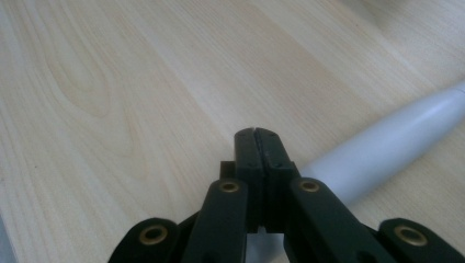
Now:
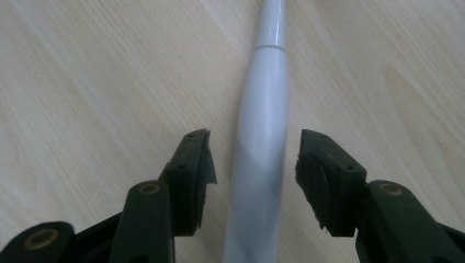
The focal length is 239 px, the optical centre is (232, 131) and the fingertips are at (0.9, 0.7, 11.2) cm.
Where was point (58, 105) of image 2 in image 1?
[174, 106]
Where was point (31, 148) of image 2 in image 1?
[146, 141]
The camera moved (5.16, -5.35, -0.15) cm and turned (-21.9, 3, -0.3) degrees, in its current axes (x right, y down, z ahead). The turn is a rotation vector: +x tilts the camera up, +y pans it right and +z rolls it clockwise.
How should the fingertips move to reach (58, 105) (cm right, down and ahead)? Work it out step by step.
Same point in image 1: (174, 106)
Lens distortion: small
Without the rotation = (174, 106) rotated by (21.9, -3, 0.3) degrees = (153, 3)
Disparity in y = 3 - 105 = -102 px
Pixels from centre = 3 - 131 = -128 px
Depth = (focal length * move down - pixels from centre * move ahead) / disparity = (239 * (-5.35) - (-128) * (-0.15)) / (-102) = (-1278.65 - 19.2) / (-102) = -1297.85 / (-102) = 12.7 cm
Right of the camera = (x - centre x) * depth / focal length = (58 - 232) * 12.7 / 239 = -9.2 cm
Down from the camera = (y - centre y) * depth / focal length = (105 - 131) * 12.7 / 239 = -1.4 cm
Offset = (right, down, depth) - fingertips = (-9.2, -1.4, 12.7) - (0.9, 0.7, 11.2) = (-10.1, -2.1, 1.5) cm
Between the fingers? no
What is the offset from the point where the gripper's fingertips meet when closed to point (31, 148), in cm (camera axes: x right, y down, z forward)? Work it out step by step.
Same point in image 1: (146, 141)
Lens distortion: small
Without the rotation = (146, 141) rotated by (21.9, -3, 0.3) degrees = (126, 45)
Disparity in y = 45 - 148 = -103 px
Pixels from centre = 45 - 131 = -86 px
Depth = (focal length * move down - pixels from centre * move ahead) / disparity = (239 * (-5.35) - (-86) * (-0.15)) / (-103) = (-1278.65 - 12.9) / (-103) = -1291.55 / (-103) = 12.5 cm
Right of the camera = (x - centre x) * depth / focal length = (31 - 232) * 12.5 / 239 = -10.5 cm
Down from the camera = (y - centre y) * depth / focal length = (148 - 131) * 12.5 / 239 = 0.9 cm
Offset = (right, down, depth) - fingertips = (-10.5, 0.9, 12.5) - (0.9, 0.7, 11.2) = (-11.4, 0.2, 1.3) cm
Between the fingers? no
